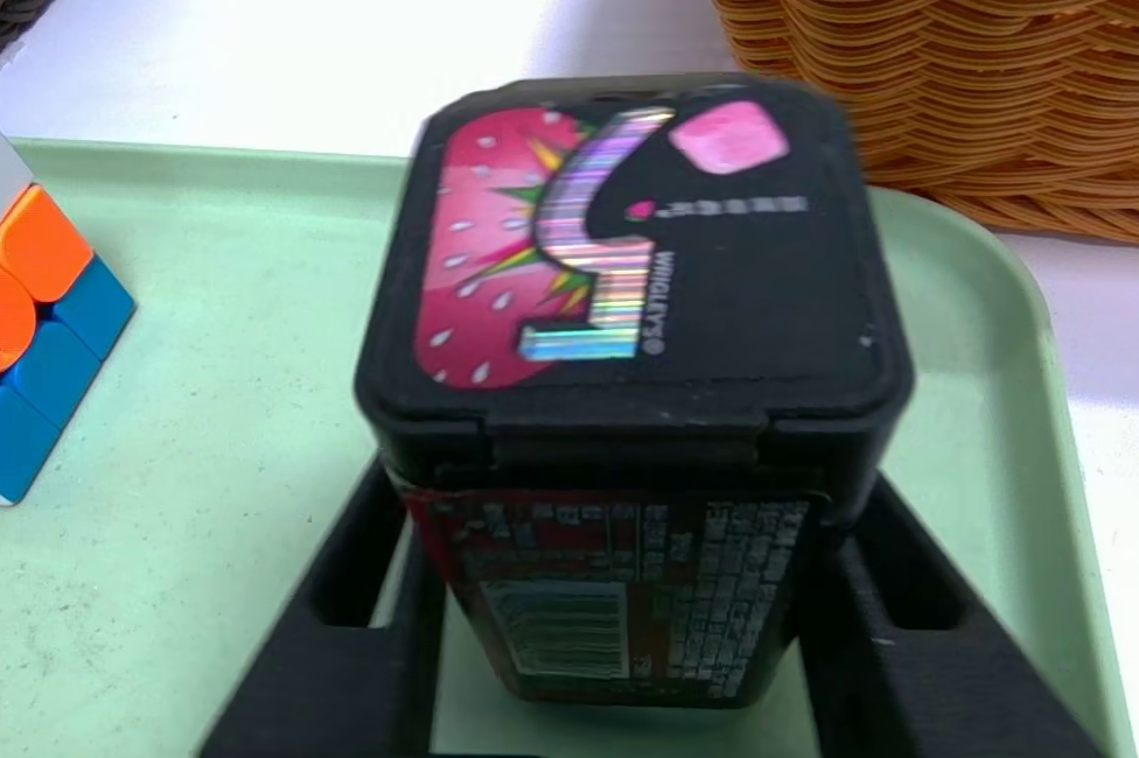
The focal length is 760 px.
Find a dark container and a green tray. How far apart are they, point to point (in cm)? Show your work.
Dark container: at (636, 374), depth ≈ 6.4 cm
Green tray: at (25, 639), depth ≈ 14.3 cm
Gap in the image plane ≈ 11.5 cm
Depth gap = 14.3 - 6.4 = 7.9 cm
Total distance = √(gap in the image plane² + depth gap²) = √(11.5² + 7.9²) = 14.0 cm
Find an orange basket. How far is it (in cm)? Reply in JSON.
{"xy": [1077, 118], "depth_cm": 14.4}
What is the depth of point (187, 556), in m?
0.15
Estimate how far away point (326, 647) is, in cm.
8.0
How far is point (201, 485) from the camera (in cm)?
16.0
